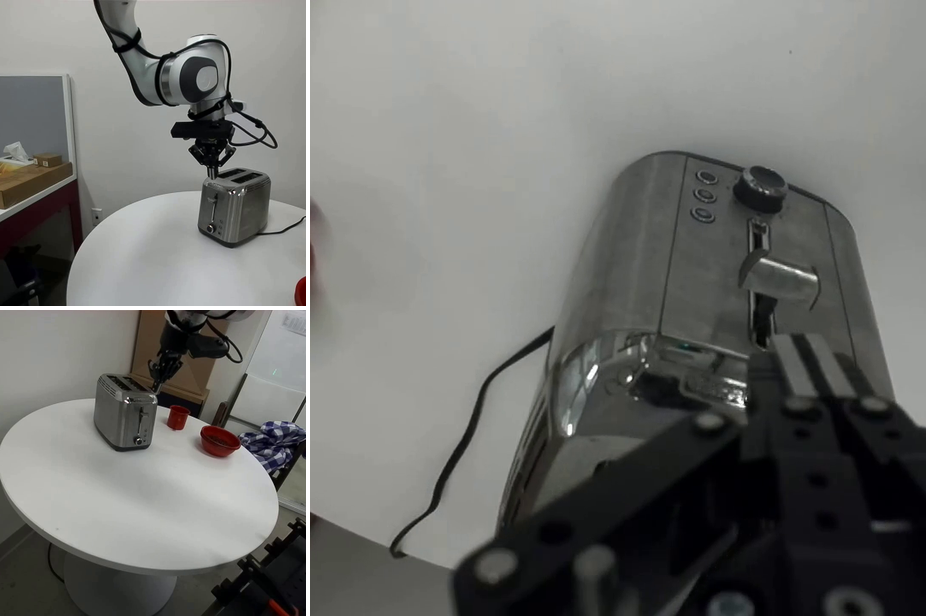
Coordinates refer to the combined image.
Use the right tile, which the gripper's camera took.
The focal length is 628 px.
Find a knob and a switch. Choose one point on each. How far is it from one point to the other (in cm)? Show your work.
Knob: at (761, 190), depth ~ 31.1 cm
Switch: at (783, 280), depth ~ 25.3 cm
Offset in the image plane ~ 4.8 cm
Depth offset = 31.1 - 25.3 = 5.8 cm
Straight-line distance = sqrt(offset in the image plane**2 + depth offset**2) = sqrt(4.8**2 + 5.8**2) = 7.5 cm
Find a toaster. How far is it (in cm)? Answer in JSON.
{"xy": [696, 298], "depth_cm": 24.7}
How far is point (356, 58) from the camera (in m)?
0.347
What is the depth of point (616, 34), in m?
0.330
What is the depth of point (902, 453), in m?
0.111
